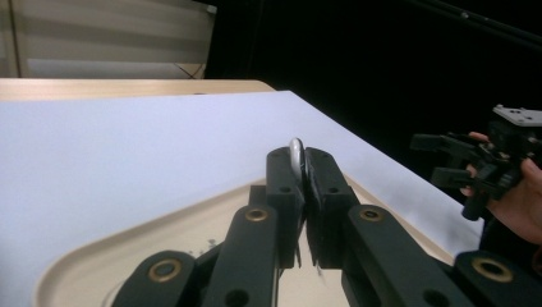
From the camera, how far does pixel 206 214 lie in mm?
283

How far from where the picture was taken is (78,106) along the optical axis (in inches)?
13.85

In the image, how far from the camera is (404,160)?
1.08 metres

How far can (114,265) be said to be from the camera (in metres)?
0.21

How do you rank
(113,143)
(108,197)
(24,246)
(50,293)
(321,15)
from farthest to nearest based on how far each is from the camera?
1. (321,15)
2. (113,143)
3. (108,197)
4. (24,246)
5. (50,293)

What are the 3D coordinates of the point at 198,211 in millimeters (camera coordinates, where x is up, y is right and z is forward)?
(-59, -73, 280)

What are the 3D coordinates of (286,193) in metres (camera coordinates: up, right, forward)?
(-0.011, 0.004, 0.079)

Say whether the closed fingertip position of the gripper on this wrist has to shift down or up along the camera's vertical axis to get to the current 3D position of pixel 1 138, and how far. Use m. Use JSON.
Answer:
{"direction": "up", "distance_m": 0.022}

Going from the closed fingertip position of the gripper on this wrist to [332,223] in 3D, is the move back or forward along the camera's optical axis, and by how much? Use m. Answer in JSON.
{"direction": "back", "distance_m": 0.034}

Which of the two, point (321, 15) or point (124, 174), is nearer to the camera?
point (124, 174)

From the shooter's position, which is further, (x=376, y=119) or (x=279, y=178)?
(x=376, y=119)

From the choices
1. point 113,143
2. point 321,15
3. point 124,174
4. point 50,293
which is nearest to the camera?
point 50,293

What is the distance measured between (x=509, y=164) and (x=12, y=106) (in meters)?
0.59

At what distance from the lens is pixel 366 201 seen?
16.02 inches

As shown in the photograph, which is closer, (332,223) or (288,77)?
(332,223)

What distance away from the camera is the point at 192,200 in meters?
0.30

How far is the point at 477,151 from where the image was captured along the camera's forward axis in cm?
38.5

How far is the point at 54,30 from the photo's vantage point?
1.14m

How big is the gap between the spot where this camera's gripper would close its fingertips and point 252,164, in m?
0.28

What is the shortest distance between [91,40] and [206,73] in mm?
525

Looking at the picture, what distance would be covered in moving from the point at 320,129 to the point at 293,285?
14.69 inches

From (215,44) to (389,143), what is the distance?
933mm

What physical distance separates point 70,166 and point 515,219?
547 millimetres

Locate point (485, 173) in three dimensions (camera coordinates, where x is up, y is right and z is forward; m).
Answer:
(-0.024, 0.265, 0.341)

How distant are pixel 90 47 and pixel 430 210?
4.838 feet

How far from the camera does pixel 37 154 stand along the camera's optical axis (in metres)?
0.27

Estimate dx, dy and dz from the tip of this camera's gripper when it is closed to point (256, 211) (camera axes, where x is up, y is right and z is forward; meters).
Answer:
(-0.008, -0.014, -0.039)
